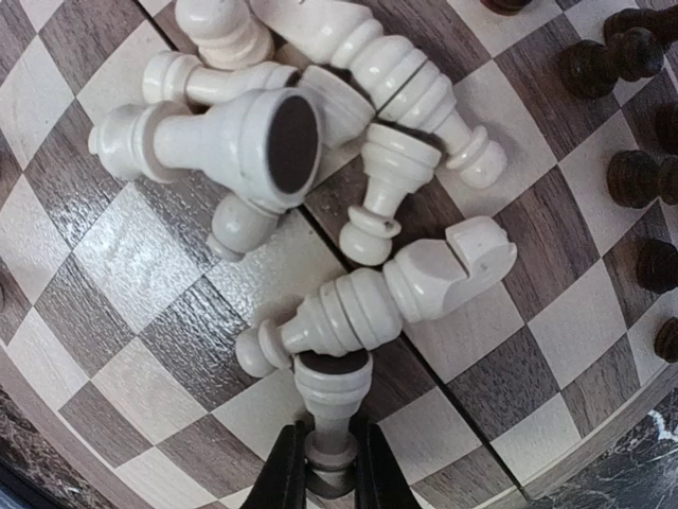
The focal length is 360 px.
**What's the depth to the spot at (x=370, y=71) (centimeters)? Round it.**
Close to 6 cm.

**From the camera, how far is the spot at (x=128, y=313) (centimeters)? Round it.**
Maybe 9 cm.

**For this photo, is the cream bishop at (x=387, y=302) or the spot at (x=478, y=450) closer to the camera?**
The cream bishop at (x=387, y=302) sits closer.

